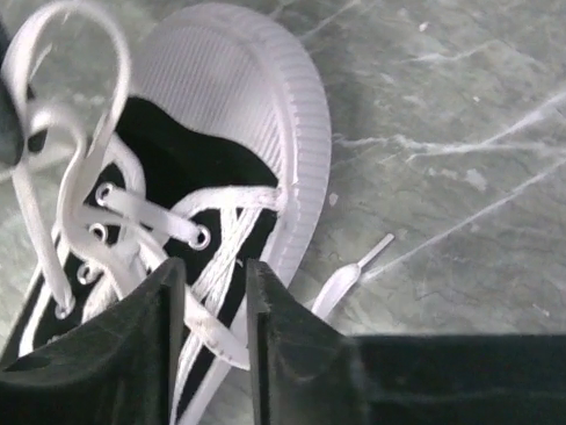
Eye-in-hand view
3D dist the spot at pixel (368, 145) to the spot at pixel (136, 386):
14 centimeters
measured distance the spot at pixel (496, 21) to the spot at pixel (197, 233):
14 centimeters
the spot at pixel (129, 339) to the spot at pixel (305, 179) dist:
11 centimeters
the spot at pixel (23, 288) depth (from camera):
26 centimeters
